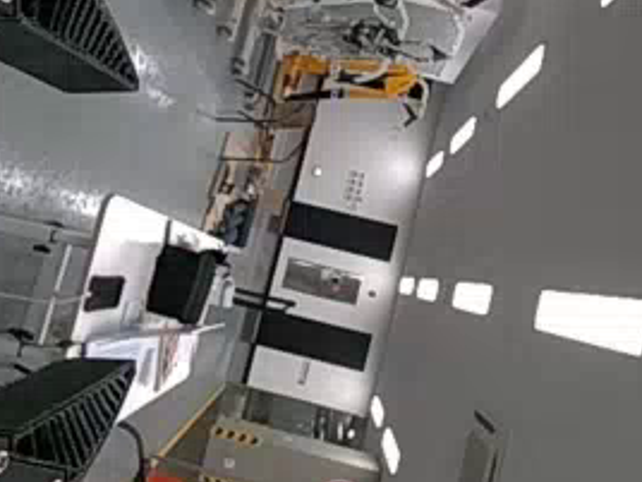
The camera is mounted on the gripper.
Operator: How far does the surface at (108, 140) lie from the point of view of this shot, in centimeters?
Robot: Somewhere near 249.5 centimeters.
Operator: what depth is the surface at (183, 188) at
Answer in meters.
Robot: The depth is 3.673 meters.
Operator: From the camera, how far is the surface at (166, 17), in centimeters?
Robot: It's roughly 280.6 centimeters from the lens.
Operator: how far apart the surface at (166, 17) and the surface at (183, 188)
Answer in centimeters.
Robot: 122.2 centimeters or so.
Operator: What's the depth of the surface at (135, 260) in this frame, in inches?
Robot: 52.1 inches or so.
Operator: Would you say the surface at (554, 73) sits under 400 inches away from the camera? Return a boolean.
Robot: True
